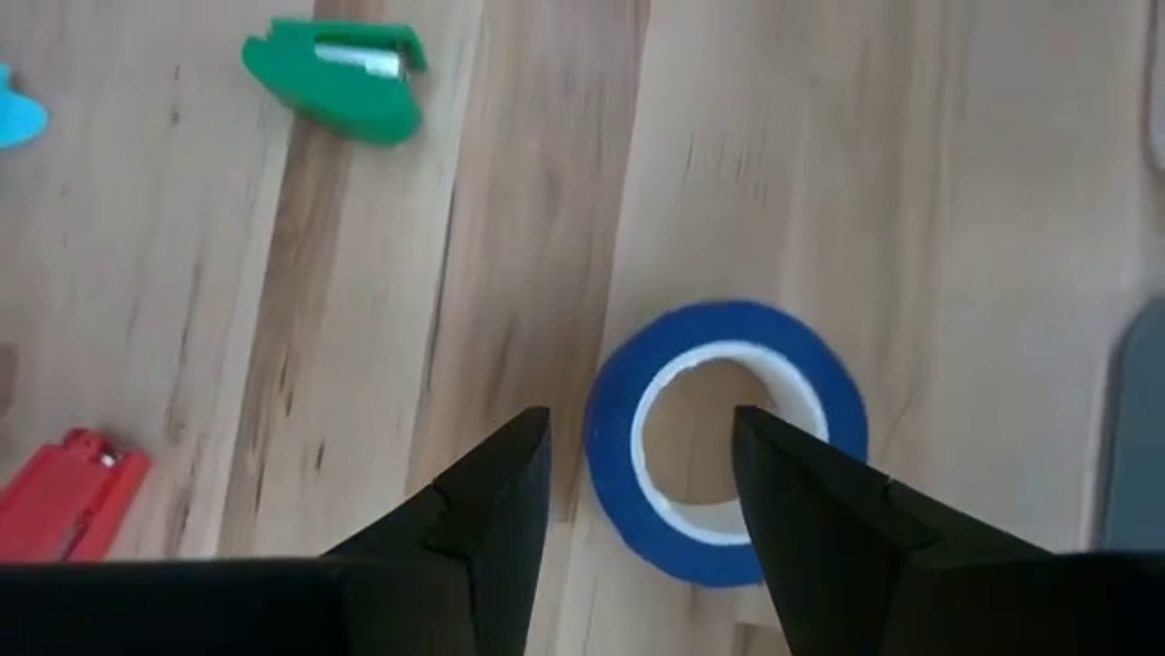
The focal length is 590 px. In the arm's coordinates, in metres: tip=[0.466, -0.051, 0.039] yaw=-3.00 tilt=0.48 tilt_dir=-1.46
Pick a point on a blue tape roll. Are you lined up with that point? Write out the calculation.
Blue tape roll: at (688, 538)
Spot straight below the gripper: (641, 424)
Offset right in the picture: about 0.011 m
Offset up in the picture: about -0.025 m
Picture right, in the arm's axes = (cos(yaw), sin(yaw)) = (cos(-3.00), sin(-3.00)) = (-0.990, -0.141)
Picture up, in the arm's axes = (-sin(yaw), cos(yaw)) = (0.141, -0.990)
Move = offset right * picture right + offset up * picture up = 0.011 * (-0.990, -0.141) + (-0.025) * (0.141, -0.990) = (-0.014, 0.023) m
New position = tip + move = (0.466, -0.051) + (-0.014, 0.023) = (0.452, -0.028) m
Distance to move = sqrt((-0.014)^2 + 0.023^2) = 0.027 m
Lined up (within 0.02 m)? 0.027 >= 0.02, so no
